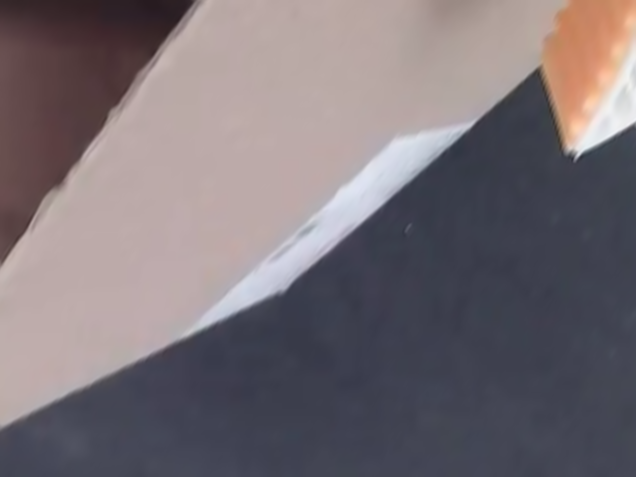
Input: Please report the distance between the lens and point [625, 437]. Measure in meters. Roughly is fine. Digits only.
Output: 0.39
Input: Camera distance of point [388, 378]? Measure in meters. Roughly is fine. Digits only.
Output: 0.38
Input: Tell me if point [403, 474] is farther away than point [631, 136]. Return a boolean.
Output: true
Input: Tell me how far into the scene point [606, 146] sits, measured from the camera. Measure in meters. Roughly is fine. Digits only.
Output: 0.30
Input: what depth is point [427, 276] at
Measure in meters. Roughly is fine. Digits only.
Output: 0.35
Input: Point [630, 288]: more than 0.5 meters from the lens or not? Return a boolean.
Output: false
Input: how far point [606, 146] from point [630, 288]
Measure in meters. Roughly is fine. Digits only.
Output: 0.06
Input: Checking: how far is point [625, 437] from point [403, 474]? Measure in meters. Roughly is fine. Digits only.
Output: 0.11
